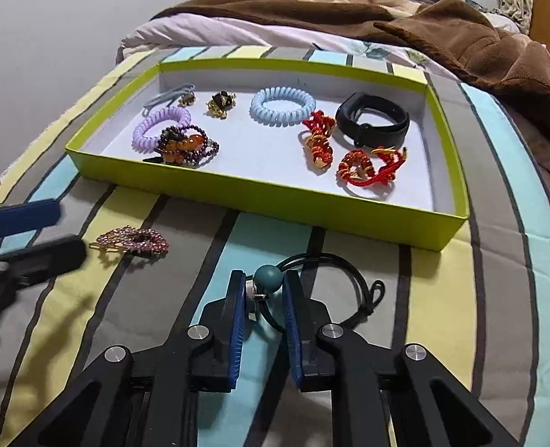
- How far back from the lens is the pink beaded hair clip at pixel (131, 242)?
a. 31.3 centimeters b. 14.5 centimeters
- b.
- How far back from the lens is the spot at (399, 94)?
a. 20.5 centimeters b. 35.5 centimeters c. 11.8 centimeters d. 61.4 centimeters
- a.
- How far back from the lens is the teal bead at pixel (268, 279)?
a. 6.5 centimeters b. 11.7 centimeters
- b.
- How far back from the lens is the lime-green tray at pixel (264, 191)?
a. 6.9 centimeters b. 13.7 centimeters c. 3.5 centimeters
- b.
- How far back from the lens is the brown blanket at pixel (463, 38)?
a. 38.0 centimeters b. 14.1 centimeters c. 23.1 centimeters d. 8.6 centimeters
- a.
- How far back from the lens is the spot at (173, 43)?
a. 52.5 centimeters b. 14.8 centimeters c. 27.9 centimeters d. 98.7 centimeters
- a.
